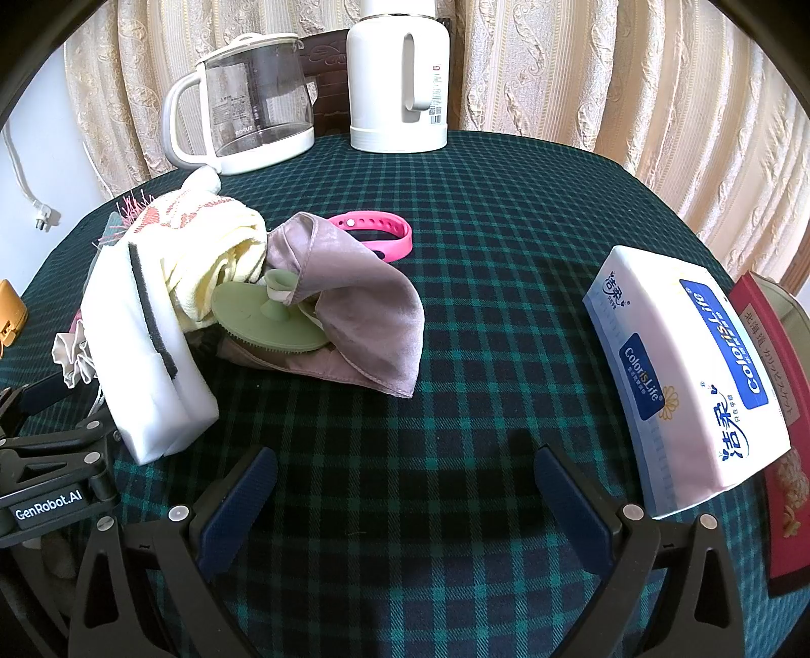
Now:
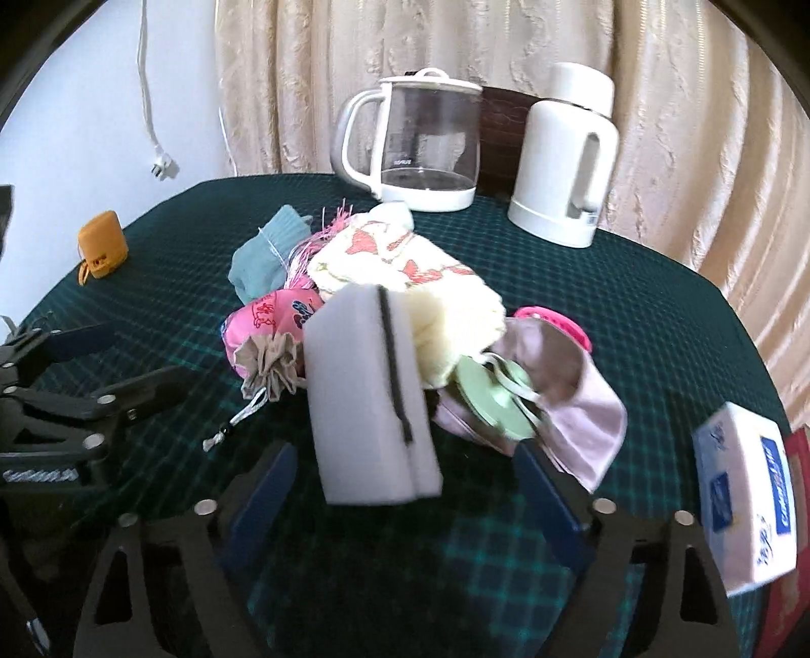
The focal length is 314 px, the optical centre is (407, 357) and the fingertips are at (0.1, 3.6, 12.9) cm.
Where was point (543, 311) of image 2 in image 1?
[357, 214]
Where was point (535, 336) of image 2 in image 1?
[301, 235]
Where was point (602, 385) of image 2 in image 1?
[376, 261]
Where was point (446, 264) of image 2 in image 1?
[202, 203]
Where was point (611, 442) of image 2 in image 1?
[409, 323]
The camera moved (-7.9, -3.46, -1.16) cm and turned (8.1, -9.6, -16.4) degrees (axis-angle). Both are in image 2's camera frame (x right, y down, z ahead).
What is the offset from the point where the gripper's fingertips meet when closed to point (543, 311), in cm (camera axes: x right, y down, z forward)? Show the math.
In image 1: (357, 214)
Lens distortion: too large to triangulate
Estimated depth ≈ 22.1 cm
Right of the camera ≈ 10.4 cm
Down from the camera ≈ -3.5 cm
Offset = (right, down, depth) − fingertips = (10.4, -3.5, 22.1) − (0.1, 3.6, 12.9) = (10.3, -7.1, 9.2) cm
Between the fingers? no
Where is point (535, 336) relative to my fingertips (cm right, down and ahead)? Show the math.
In image 1: (301, 235)
Lens distortion: too large to triangulate
Estimated depth ≈ 15.5 cm
Right of the camera ≈ 6.7 cm
Down from the camera ≈ -1.1 cm
Offset = (right, down, depth) − fingertips = (6.7, -1.1, 15.5) − (0.1, 3.6, 12.9) = (6.6, -4.7, 2.6) cm
Between the fingers? no
